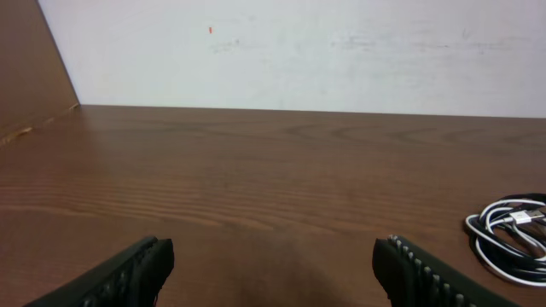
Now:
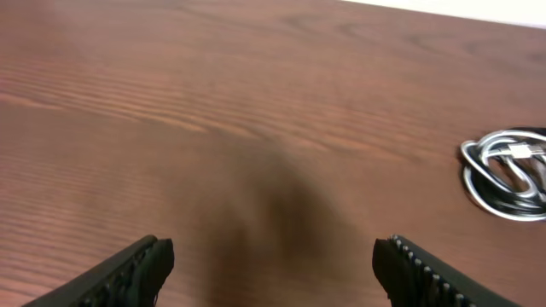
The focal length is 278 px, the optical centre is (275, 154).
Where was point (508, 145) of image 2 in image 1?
[507, 213]
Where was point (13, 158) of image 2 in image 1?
[44, 261]
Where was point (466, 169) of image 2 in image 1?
[476, 241]
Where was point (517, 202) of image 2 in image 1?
[536, 268]
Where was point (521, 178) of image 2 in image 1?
[535, 245]
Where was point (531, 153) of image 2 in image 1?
[531, 217]
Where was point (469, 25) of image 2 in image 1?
[444, 120]
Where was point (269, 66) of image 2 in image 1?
[275, 167]
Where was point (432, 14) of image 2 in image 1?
[410, 115]
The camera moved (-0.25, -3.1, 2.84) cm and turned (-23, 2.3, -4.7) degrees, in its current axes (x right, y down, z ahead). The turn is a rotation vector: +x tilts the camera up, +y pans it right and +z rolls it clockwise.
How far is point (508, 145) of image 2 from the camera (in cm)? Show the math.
Match in image 1: (507, 213)
Lens distortion: small
With the camera's turn undone = (507, 213) rotated by (23, -2.3, 4.7) degrees = (484, 118)
Disparity in y = 118 - 145 = -27 px
Pixels from centre = 118 - 154 = -36 px
Depth = (focal length * move down - pixels from centre * move ahead) / disparity = (278 * (-3.1) - (-36) * 2.84) / (-27) = (-861.8 - (-102.24)) / (-27) = -759.56 / (-27) = 28.1 cm
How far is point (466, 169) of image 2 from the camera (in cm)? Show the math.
Match in image 1: (476, 241)
Lens distortion: small
With the camera's turn undone = (476, 241) rotated by (23, -2.3, 4.7) degrees = (447, 140)
Disparity in y = 140 - 169 = -29 px
Pixels from centre = 140 - 154 = -14 px
Depth = (focal length * move down - pixels from centre * move ahead) / disparity = (278 * (-3.1) - (-14) * 2.84) / (-29) = (-861.8 - (-39.76)) / (-29) = -822.04 / (-29) = 28.3 cm
